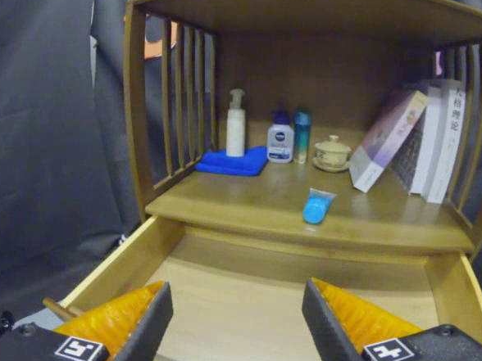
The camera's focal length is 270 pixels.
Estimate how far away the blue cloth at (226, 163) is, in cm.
61.4
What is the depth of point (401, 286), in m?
0.388
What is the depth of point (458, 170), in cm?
37.8
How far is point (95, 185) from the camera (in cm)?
108.0
